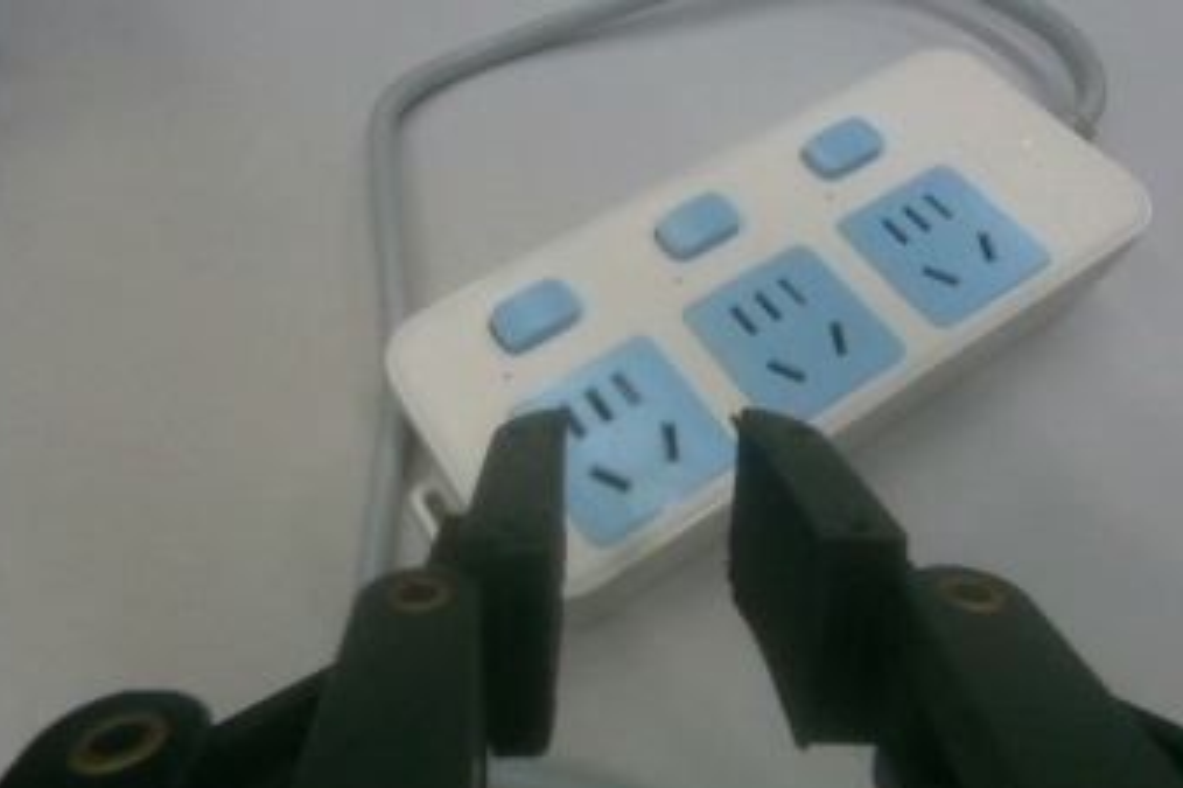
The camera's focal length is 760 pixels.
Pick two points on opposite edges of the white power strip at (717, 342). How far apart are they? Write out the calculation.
Physical size ≈ 17.7 cm
Edges: (422, 510), (1080, 137)
Apparent size = √((1080 - 422)² + (510 - 137)²) = 756 px
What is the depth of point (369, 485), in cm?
17.7
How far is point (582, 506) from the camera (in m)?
0.142
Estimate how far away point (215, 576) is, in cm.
16.8
